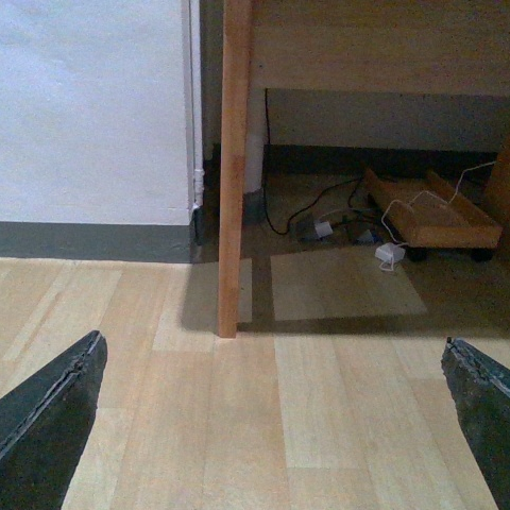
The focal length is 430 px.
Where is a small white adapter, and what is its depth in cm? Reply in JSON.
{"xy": [389, 252], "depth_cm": 111.2}
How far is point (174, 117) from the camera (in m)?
0.886
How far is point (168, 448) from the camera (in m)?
0.657
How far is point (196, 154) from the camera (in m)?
0.939
